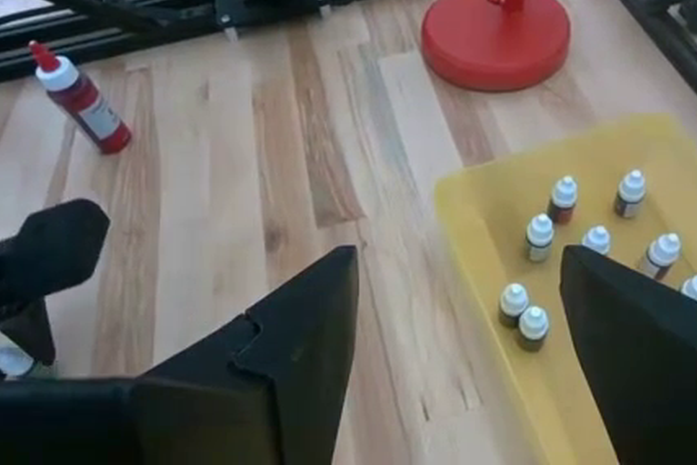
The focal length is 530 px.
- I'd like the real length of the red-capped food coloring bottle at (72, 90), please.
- 11.5 cm
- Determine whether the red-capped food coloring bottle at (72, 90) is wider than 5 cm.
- nope
